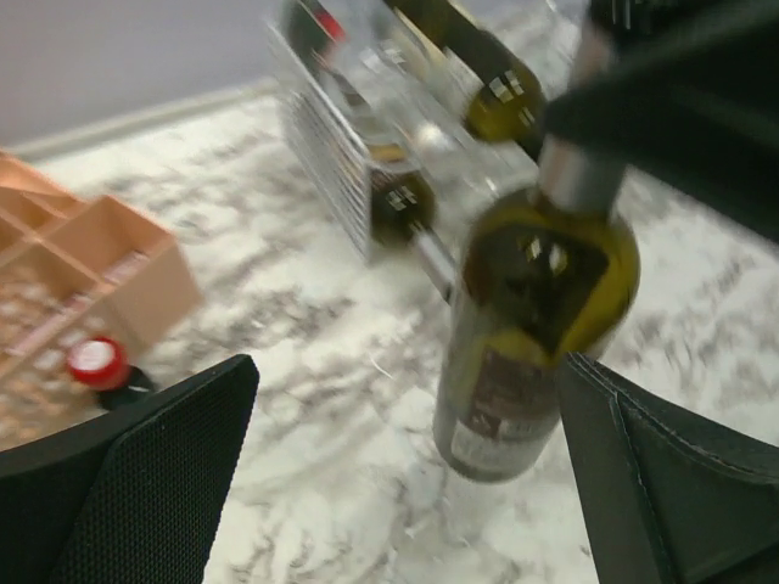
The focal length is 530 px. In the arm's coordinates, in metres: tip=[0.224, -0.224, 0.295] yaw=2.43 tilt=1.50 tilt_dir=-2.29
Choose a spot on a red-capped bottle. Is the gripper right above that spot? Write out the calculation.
Red-capped bottle: at (101, 370)
Spot straight below the gripper: (379, 557)
Gap right in the image ≈ -0.199 m
Gap up in the image ≈ 0.102 m
Image right, in the arm's axes = (cos(yaw), sin(yaw)) = (cos(2.43), sin(2.43)) = (-0.757, 0.653)
Image up, in the arm's axes = (-sin(yaw), cos(yaw)) = (-0.653, -0.757)
Move = gap right * image right + gap up * image up = -0.199 * (-0.757, 0.653) + 0.102 * (-0.653, -0.757) = (0.084, -0.207) m
Goal = tip + move = (0.224, -0.224) + (0.084, -0.207) = (0.308, -0.431) m
Distance to move = sqrt(0.084^2 + (-0.207)^2) = 0.223 m
Lined up (within 0.02 m)? 0.223 >= 0.02, so no
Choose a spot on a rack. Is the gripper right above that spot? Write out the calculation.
Rack: at (44, 267)
Spot straight below the gripper: (379, 557)
Gap right in the image ≈ -0.277 m
Gap up in the image ≈ 0.196 m
Image right, in the arm's axes = (cos(yaw), sin(yaw)) = (cos(2.43), sin(2.43)) = (-0.757, 0.653)
Image up, in the arm's axes = (-sin(yaw), cos(yaw)) = (-0.653, -0.757)
Move = gap right * image right + gap up * image up = -0.277 * (-0.757, 0.653) + 0.196 * (-0.653, -0.757) = (0.082, -0.329) m
Goal = tip + move = (0.224, -0.224) + (0.082, -0.329) = (0.306, -0.553) m
Distance to move = sqrt(0.082^2 + (-0.329)^2) = 0.339 m
Lined up (within 0.02 m)? 0.339 >= 0.02, so no
